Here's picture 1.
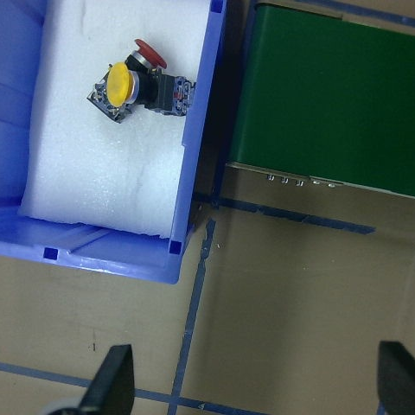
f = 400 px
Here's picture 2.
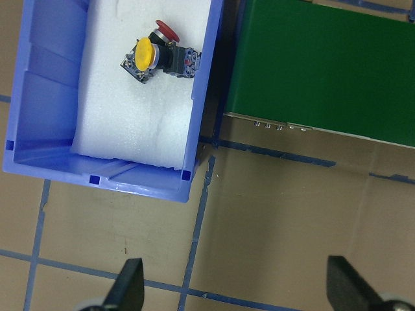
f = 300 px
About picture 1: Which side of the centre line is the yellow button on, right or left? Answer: left
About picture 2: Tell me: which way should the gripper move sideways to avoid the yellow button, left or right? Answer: right
